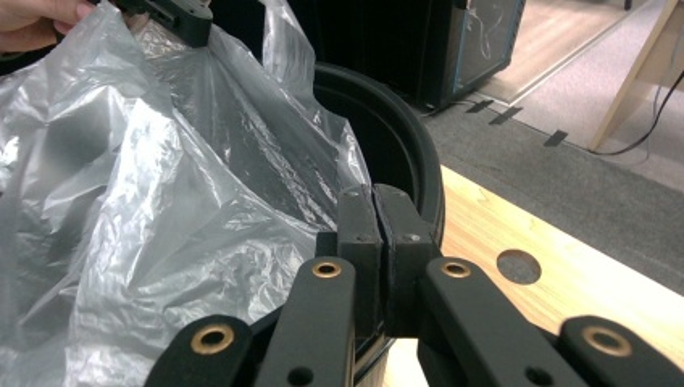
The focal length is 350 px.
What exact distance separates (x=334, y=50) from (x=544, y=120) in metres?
1.050

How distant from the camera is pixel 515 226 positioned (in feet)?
1.503

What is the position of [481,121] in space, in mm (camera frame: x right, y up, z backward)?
(679, 345, -1691)

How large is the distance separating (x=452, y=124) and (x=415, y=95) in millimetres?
229

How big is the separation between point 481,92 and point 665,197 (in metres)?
0.920

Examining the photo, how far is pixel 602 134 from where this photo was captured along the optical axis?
1440 millimetres

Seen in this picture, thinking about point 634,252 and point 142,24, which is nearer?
point 142,24

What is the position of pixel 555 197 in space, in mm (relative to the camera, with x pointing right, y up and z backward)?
(816, -17, -1326)

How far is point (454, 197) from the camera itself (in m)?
0.503

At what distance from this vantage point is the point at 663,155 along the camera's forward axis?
142.9cm

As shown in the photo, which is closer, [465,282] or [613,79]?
[465,282]

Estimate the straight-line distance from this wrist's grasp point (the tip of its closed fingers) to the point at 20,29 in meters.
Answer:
0.321

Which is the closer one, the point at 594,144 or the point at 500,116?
the point at 594,144

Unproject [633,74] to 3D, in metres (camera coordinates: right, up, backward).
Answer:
(1.048, 0.424, -1.249)

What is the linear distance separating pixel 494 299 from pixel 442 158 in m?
1.536

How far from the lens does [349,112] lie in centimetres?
24.0

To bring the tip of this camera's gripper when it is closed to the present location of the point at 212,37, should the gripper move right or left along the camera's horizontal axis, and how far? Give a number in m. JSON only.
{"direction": "left", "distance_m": 0.094}

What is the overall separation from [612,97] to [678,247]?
92.9 centimetres

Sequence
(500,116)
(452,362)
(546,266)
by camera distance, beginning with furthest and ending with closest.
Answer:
1. (500,116)
2. (546,266)
3. (452,362)

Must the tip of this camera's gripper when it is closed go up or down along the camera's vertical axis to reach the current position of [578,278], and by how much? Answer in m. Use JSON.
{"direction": "down", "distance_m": 0.091}

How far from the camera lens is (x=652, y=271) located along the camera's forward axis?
42.68 inches

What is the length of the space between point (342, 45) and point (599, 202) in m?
1.266

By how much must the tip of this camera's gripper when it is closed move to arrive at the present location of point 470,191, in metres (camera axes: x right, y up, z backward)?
(0.179, 0.009, -0.397)

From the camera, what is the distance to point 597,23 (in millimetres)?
2348

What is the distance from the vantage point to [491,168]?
4.809ft

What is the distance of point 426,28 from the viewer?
4.733ft

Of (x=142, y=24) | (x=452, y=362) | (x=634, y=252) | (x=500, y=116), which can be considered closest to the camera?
(x=452, y=362)
